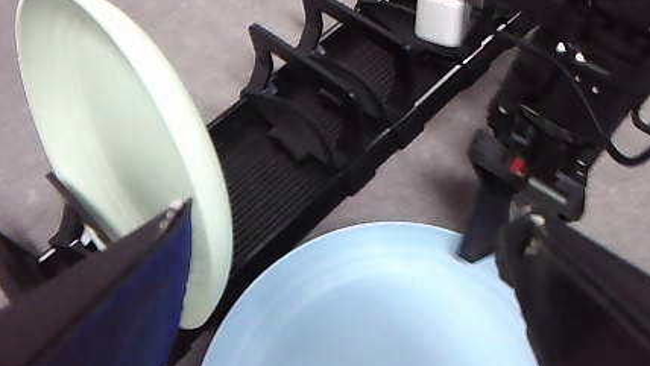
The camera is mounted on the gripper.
Give the straight-line distance between the blue plate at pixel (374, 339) and the tool tip. A rough figure will do.
=> 29 cm
